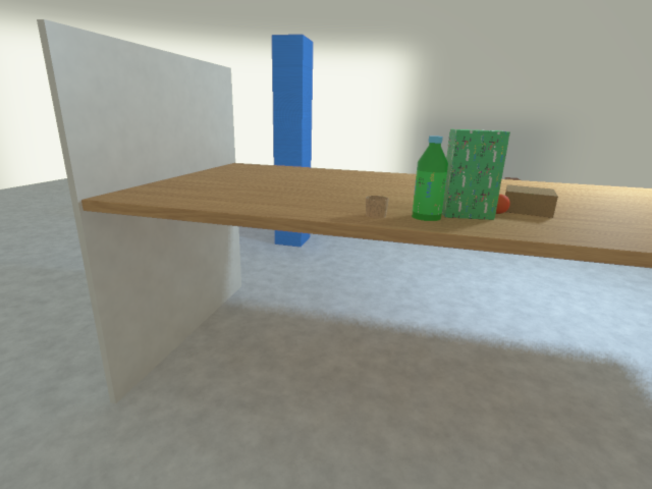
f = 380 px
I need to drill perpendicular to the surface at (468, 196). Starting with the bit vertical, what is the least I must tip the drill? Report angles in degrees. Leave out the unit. 90
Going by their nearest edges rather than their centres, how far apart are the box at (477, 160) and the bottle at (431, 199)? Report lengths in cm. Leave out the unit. 1.2
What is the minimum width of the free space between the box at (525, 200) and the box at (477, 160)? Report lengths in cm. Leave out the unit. 5.4
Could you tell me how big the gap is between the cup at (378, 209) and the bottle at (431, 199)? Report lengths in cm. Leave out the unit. 5.9
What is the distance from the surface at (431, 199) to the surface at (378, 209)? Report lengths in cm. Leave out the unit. 11.9
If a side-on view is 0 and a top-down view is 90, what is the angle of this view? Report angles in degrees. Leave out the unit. 19
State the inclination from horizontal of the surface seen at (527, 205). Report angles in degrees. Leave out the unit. 90
